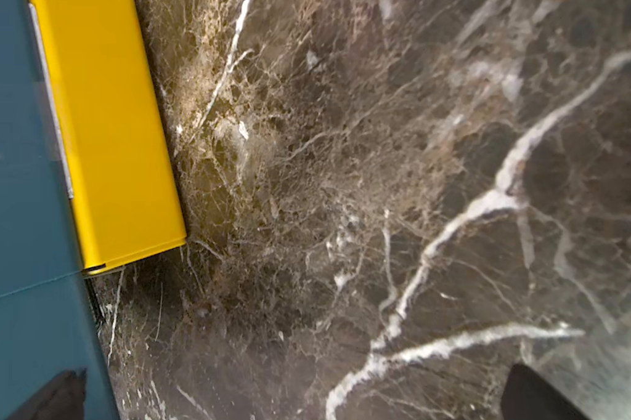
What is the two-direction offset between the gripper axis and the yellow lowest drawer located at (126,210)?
0.105 metres left / 0.062 metres down
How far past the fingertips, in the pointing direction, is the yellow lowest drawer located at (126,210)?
0.165 metres
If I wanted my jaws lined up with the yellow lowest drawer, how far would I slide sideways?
0.105 metres left
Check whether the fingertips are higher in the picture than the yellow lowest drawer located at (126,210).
no
